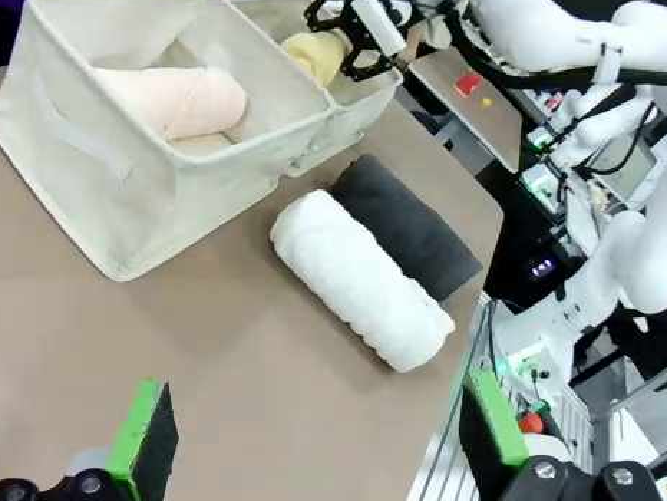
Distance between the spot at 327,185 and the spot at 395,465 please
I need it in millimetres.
382 millimetres
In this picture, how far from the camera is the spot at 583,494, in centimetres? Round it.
9 centimetres
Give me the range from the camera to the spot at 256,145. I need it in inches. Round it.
16 inches
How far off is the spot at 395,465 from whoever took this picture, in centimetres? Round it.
47 centimetres
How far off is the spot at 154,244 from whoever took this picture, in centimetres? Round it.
40 centimetres
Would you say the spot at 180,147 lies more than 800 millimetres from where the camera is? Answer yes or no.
no
